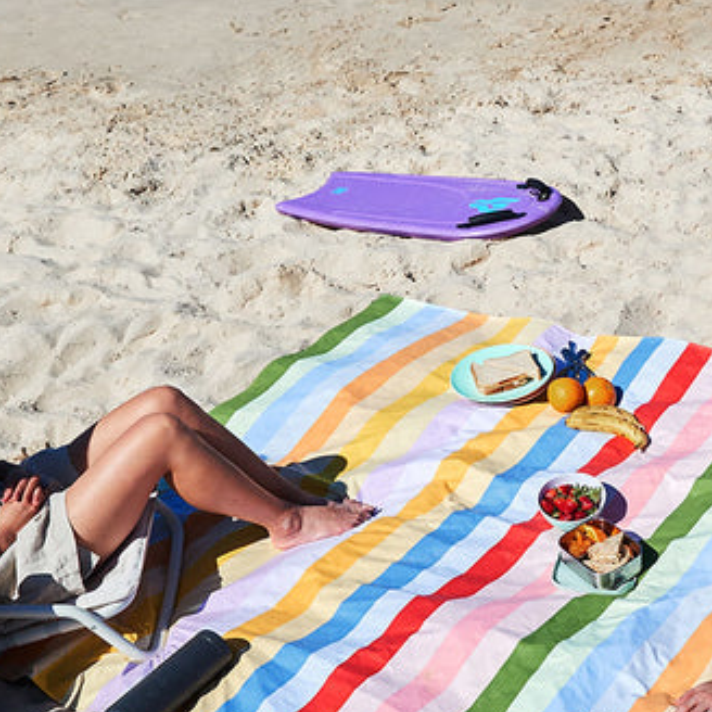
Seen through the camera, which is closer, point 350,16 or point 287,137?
point 287,137

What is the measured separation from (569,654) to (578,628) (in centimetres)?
11

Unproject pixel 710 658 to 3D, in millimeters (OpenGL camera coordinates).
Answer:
(905, -774, -3738)

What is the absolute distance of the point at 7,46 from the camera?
8.39 m

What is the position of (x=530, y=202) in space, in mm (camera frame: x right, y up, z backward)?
(709, 621, -5977)

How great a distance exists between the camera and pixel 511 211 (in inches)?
234

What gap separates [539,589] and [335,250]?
2313 mm

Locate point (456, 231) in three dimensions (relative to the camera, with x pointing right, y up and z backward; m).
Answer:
(0.41, 0.50, -5.94)

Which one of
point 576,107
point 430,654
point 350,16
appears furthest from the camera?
point 350,16

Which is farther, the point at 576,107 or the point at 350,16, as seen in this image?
the point at 350,16

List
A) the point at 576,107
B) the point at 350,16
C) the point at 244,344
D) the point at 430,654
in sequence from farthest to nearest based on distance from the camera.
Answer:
the point at 350,16 > the point at 576,107 > the point at 244,344 > the point at 430,654

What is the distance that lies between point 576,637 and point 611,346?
1.50 metres

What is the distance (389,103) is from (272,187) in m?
1.08

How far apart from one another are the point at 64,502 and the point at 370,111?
3.75 meters

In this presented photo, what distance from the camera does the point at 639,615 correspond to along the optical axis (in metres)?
3.88

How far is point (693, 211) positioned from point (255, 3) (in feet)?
12.1

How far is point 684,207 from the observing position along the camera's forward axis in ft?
19.8

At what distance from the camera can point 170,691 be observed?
3767 millimetres

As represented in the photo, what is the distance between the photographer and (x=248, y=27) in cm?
842

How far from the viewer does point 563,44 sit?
7.83 meters

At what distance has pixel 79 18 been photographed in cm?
867

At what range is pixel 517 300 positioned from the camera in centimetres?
559

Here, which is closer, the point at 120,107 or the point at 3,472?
the point at 3,472
